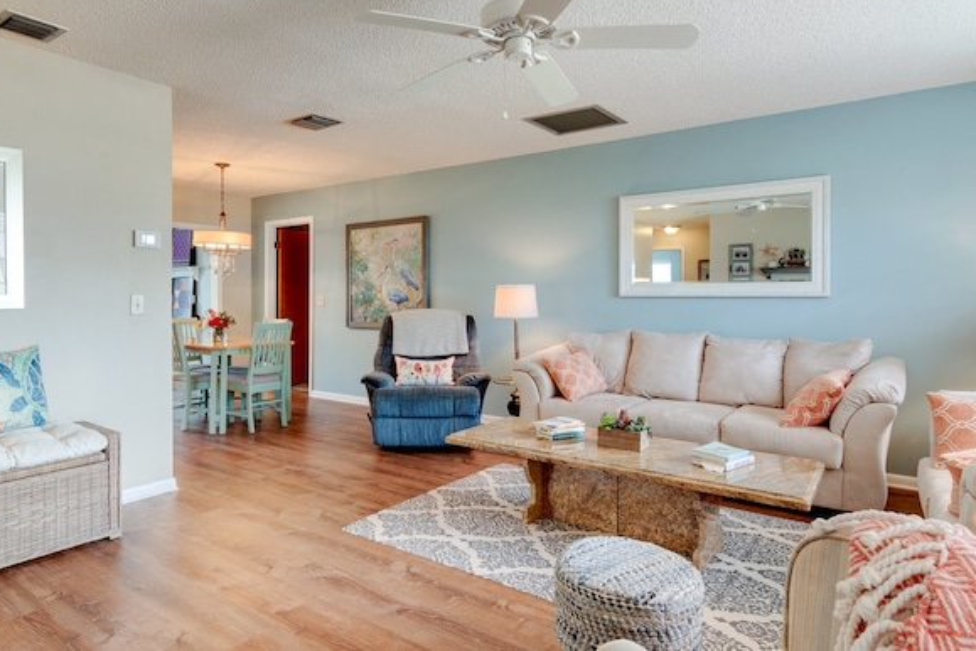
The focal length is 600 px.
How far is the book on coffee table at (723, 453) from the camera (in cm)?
257.4
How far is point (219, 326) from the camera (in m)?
5.504
